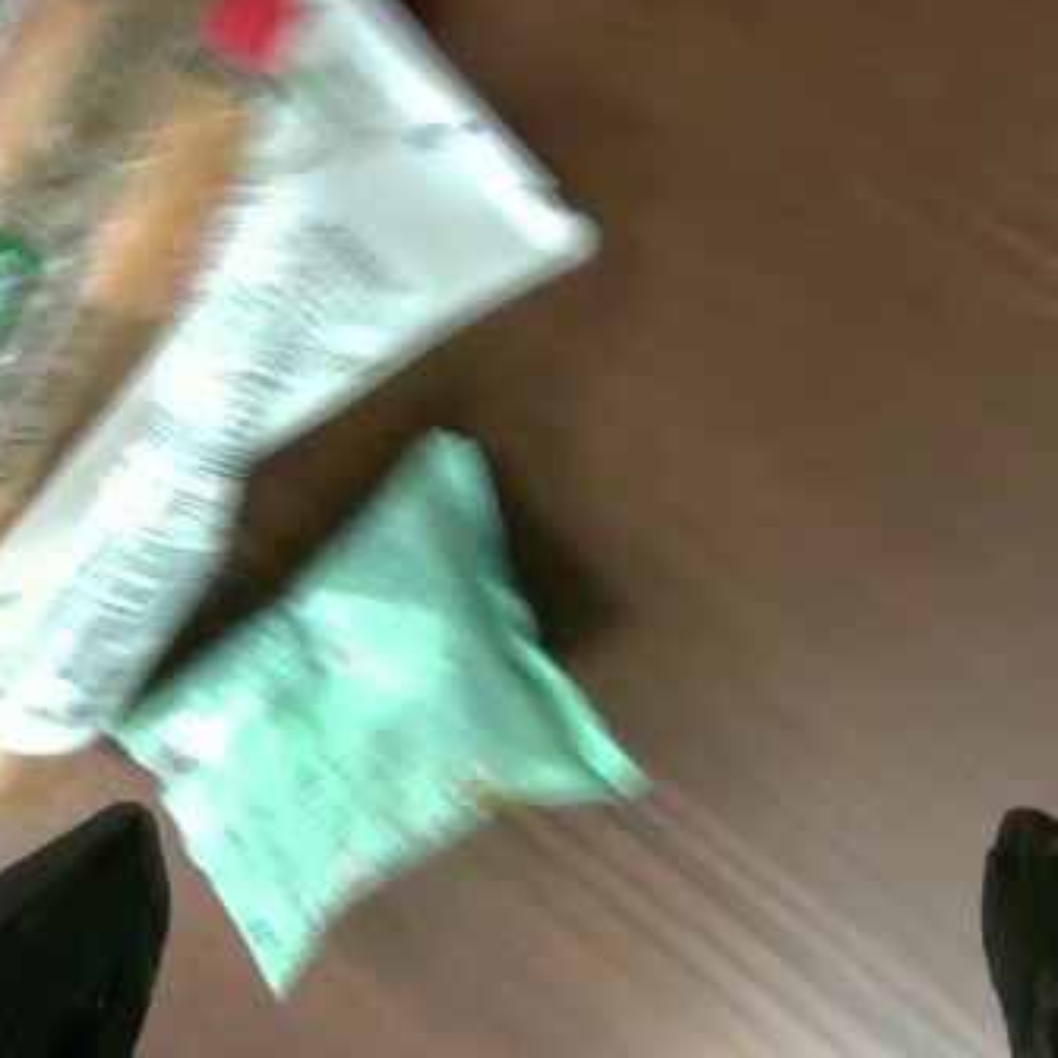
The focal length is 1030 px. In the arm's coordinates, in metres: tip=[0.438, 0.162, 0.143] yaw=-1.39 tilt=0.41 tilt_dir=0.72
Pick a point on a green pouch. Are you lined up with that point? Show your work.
Green pouch: pixel (377, 715)
Going straight down, the gripper lands at: (711, 583)
Error right in the picture ≈ -0.070 m
Error up in the picture ≈ -0.027 m
Picture right, in the arm's axes = (cos(yaw), sin(yaw)) = (cos(-1.39), sin(-1.39)) = (0.180, -0.984)
Picture up, in the arm's axes = (-sin(yaw), cos(yaw)) = (0.984, 0.180)
Move = error right × picture right + error up × picture up = -0.070 × (0.180, -0.984) + (-0.027) × (0.984, 0.180) = (-0.039, 0.064) m
New position = tip + move = (0.438, 0.162) + (-0.039, 0.064) = (0.399, 0.226) m
Distance to move = √((-0.039)² + 0.064²) = 0.075 m
Lined up (within 0.02 m)? 0.075 ≥ 0.02, so no
